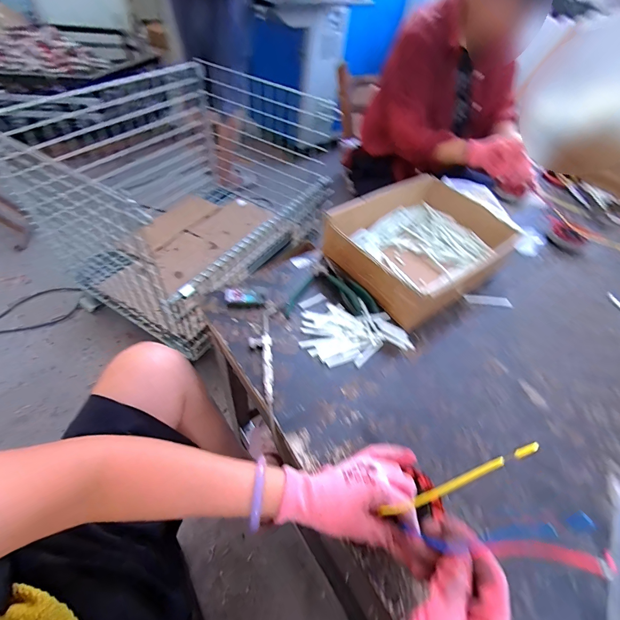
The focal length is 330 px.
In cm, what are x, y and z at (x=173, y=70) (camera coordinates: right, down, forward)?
(-49.0, -86.3, 118.7)

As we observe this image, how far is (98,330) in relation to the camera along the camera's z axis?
1.150m

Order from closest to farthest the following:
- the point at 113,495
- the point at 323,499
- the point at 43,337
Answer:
the point at 113,495 → the point at 323,499 → the point at 43,337

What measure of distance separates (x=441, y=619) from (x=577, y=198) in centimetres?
109.1

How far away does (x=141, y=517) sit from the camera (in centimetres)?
30.6

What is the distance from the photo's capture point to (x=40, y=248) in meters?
1.101

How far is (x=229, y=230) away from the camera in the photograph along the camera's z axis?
1463 mm

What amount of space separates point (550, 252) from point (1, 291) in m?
1.852

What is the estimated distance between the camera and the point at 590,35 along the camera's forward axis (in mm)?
1323

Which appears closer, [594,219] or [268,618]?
[268,618]

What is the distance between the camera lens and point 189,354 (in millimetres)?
998

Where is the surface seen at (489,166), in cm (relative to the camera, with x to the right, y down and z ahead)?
(46.8, -37.5, 86.0)

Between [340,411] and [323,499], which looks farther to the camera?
[340,411]

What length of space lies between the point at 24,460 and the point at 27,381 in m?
1.035

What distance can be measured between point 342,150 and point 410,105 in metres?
0.331

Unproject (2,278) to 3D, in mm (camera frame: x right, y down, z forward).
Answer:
(-1201, -124, 1289)

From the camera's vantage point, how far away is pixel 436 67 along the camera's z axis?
0.838 m

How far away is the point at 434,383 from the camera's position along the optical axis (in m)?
0.501

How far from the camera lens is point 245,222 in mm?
1488

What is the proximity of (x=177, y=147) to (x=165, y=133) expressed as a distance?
81mm

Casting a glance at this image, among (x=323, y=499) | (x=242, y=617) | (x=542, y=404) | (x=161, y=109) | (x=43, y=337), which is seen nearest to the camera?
(x=323, y=499)

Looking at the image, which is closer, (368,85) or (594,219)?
(594,219)

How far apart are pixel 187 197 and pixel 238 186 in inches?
12.10
